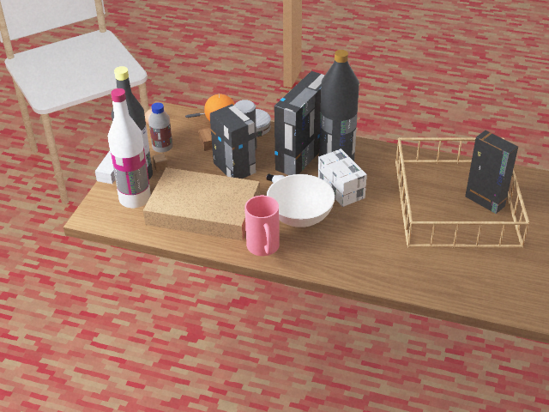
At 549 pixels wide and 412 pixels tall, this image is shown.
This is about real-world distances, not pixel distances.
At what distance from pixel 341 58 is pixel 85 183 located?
1.796 meters

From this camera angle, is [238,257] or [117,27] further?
[117,27]

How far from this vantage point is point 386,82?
155.57 inches

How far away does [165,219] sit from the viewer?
1.936 metres

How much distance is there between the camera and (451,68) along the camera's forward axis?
158.89 inches

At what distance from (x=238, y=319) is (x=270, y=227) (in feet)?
3.682

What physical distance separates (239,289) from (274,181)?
3.357 feet

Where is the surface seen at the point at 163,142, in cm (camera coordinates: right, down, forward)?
(-27.9, -16.1, 214.5)

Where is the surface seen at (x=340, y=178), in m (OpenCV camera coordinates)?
(0.153, -0.062, 1.963)

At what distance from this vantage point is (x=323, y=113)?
2006 millimetres

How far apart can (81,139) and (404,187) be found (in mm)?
2040

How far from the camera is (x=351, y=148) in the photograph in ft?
6.772

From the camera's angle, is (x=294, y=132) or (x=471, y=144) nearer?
(x=294, y=132)

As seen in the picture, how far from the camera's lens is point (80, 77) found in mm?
3185

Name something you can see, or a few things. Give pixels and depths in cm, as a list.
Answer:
- box (298, 125): 198.9 cm

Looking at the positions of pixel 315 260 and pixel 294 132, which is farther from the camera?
pixel 294 132

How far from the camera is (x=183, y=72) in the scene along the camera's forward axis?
13.253 feet

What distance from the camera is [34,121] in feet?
12.346
